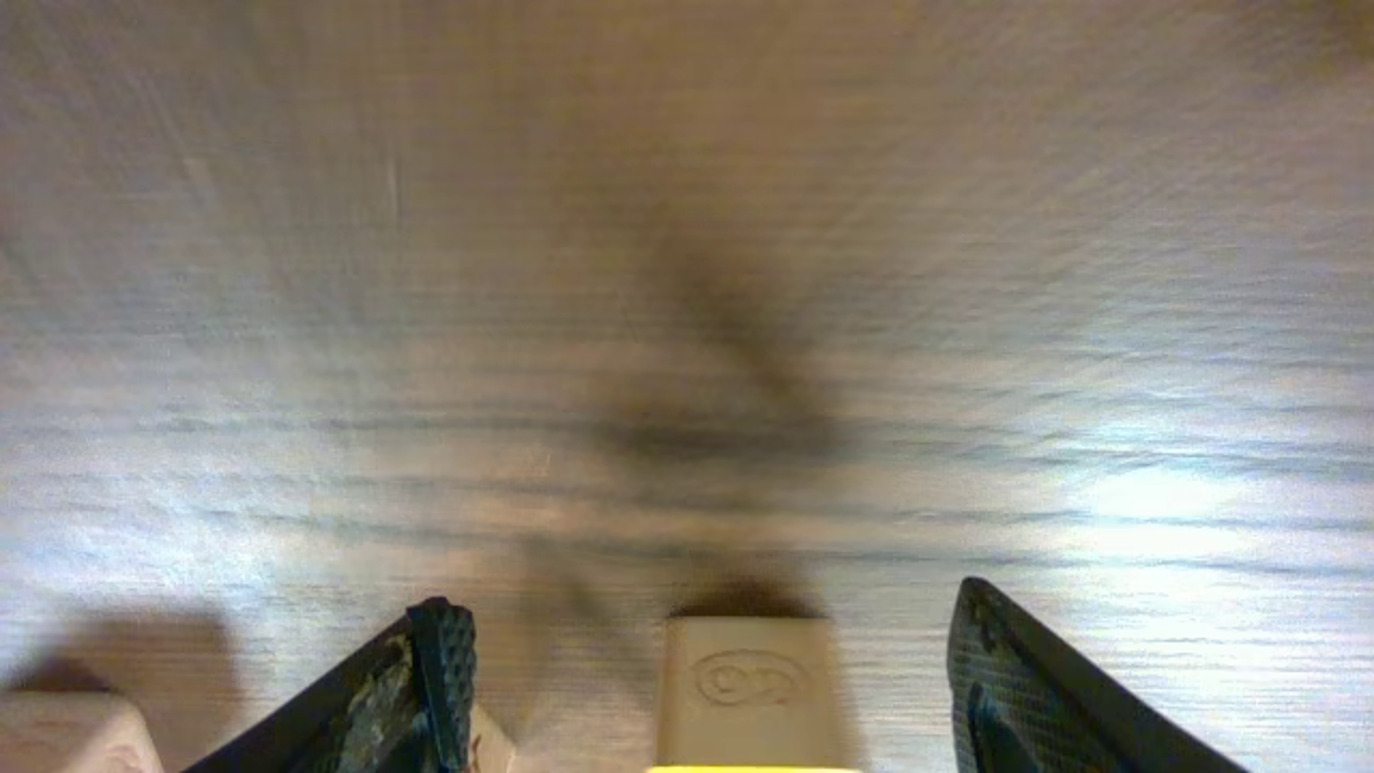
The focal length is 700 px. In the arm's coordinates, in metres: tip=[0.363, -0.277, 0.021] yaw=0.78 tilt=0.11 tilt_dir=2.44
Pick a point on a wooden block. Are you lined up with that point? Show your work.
Wooden block: at (69, 731)
Going straight down, the gripper lands at: (683, 543)
Error right in the picture: about -0.111 m
Error up in the picture: about -0.039 m
Picture right, in the arm's axes = (cos(yaw), sin(yaw)) = (cos(0.78), sin(0.78)) = (0.711, 0.703)
Picture up, in the arm's axes = (-sin(yaw), cos(yaw)) = (-0.703, 0.711)
Move = error right * picture right + error up * picture up = -0.111 * (0.711, 0.703) + (-0.039) * (-0.703, 0.711) = (-0.052, -0.106) m
Target = tip + move = (0.363, -0.277) + (-0.052, -0.106) = (0.311, -0.383) m
Length of the move = sqrt((-0.052)^2 + (-0.106)^2) = 0.118 m
Lined up (within 0.02 m)? 0.118 >= 0.02, so no
